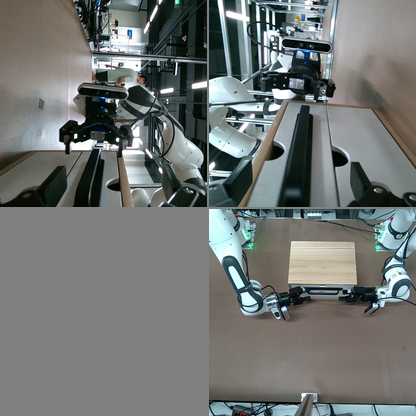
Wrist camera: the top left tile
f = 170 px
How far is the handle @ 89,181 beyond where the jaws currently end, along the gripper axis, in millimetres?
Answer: About 11 mm along the axis.
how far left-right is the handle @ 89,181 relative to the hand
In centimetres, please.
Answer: Maybe 2.8 cm to the left.
